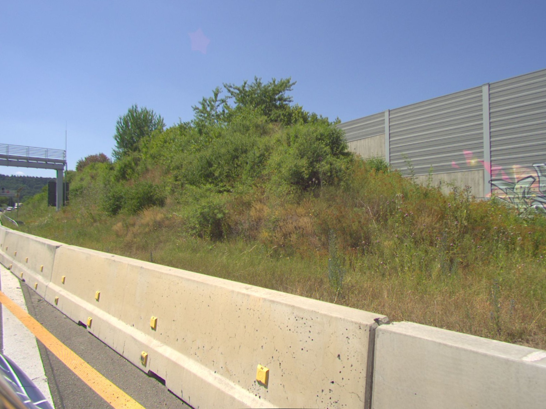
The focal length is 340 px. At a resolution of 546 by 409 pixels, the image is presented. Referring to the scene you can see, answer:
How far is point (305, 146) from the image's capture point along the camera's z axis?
37.9 feet

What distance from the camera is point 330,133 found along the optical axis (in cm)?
1245

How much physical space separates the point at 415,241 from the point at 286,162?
5037mm

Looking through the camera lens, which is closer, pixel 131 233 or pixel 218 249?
pixel 218 249

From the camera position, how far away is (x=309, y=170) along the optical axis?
1034cm

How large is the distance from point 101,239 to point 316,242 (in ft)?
33.5

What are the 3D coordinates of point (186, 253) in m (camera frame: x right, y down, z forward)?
(-2.44, 1.34, 9.71)

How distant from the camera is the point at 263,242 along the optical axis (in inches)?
360

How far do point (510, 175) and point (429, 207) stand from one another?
5.06 m

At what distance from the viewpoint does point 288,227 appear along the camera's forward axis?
9455mm

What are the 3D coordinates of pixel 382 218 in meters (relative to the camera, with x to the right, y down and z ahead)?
(2.92, 0.36, 8.99)

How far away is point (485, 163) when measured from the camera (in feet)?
39.2

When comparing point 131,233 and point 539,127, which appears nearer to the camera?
point 539,127

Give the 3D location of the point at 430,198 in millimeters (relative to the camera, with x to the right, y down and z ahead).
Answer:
(4053, -139, 8666)

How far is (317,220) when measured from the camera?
30.3ft

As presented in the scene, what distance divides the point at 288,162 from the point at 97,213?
624 inches

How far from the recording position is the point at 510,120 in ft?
37.0

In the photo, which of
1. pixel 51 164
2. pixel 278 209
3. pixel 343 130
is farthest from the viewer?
pixel 51 164

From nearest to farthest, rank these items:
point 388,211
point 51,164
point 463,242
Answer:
point 463,242 < point 388,211 < point 51,164

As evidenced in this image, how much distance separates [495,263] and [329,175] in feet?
16.5

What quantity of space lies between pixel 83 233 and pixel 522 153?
18.0m

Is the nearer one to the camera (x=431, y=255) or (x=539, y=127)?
(x=431, y=255)

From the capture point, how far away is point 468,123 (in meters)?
12.4
